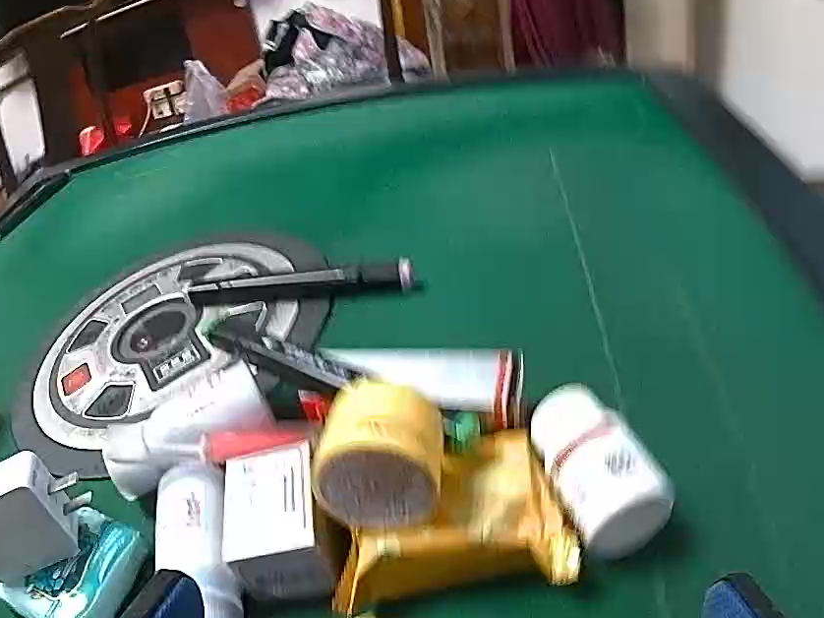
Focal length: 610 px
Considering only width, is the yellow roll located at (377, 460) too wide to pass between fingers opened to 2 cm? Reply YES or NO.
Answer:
YES.
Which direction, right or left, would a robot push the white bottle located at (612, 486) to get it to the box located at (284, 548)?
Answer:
Left.
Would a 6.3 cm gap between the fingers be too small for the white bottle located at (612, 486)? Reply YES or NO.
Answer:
NO.
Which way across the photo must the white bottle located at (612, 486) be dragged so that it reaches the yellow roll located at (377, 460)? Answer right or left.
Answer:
Left.
